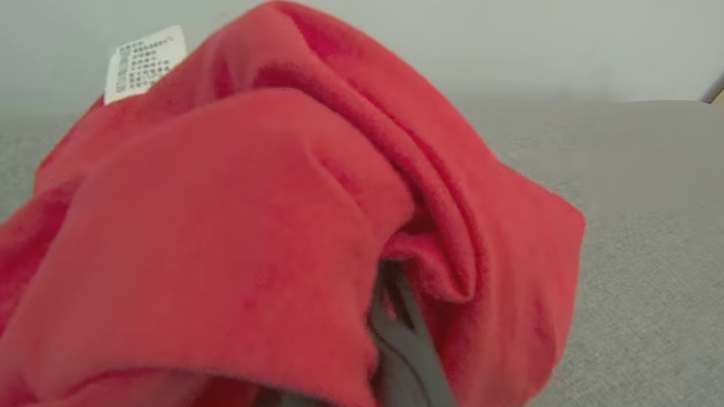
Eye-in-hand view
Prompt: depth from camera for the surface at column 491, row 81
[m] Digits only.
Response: 0.529

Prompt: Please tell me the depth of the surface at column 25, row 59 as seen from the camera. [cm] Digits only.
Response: 32.1

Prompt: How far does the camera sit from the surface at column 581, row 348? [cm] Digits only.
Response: 17.6

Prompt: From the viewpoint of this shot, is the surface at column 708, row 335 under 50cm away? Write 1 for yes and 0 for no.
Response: 1

